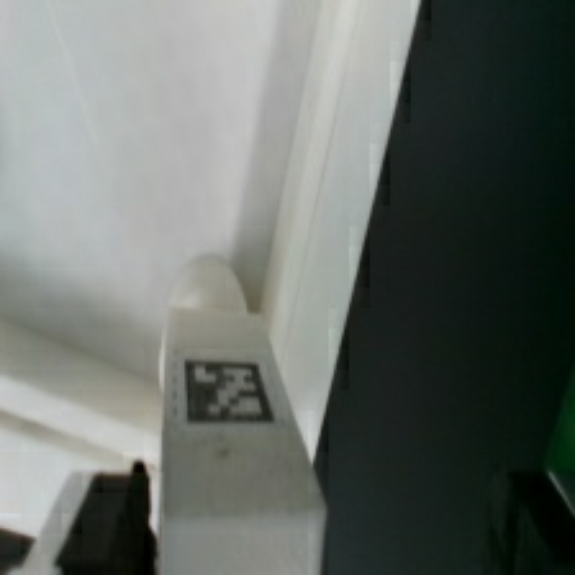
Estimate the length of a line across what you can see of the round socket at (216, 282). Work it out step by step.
True size ≈ 2.4 cm
Edge pixels: (179, 281), (240, 284)
Size in the image = √((240 - 179)² + (284 - 281)²) = 61 px
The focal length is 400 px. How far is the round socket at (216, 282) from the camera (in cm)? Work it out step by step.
Distance from the camera = focal length · true size / size in the image = 400 · 2.4 / 61 = 15.7 cm
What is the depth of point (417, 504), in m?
0.212
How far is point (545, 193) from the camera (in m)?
0.201
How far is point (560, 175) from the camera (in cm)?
20.2
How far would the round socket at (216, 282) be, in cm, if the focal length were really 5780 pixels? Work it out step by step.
Distance from the camera = focal length · true size / size in the image = 5780 · 2.4 / 61 = 227.4 cm
